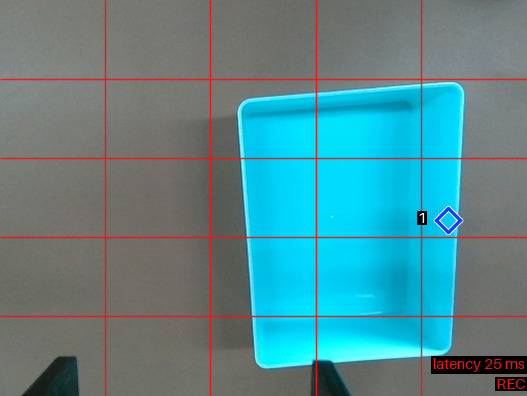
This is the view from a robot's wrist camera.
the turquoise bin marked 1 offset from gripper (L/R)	Right 0.279 m.
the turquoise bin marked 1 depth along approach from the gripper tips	0.306 m.
